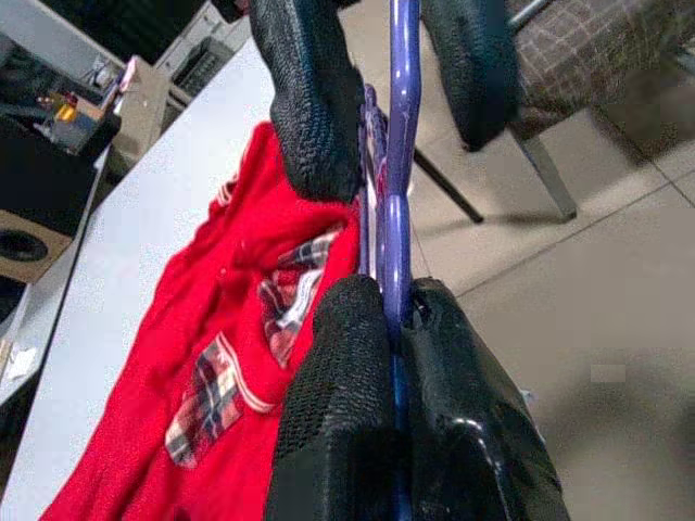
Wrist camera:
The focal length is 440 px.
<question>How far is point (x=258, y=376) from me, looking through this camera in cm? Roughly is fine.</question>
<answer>32cm.</answer>
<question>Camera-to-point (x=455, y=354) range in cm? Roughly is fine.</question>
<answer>6cm.</answer>
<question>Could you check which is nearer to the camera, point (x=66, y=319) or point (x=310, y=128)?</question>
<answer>Point (x=310, y=128).</answer>
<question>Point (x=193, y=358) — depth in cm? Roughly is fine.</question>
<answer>41cm.</answer>
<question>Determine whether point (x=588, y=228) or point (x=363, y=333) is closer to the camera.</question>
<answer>Point (x=363, y=333).</answer>
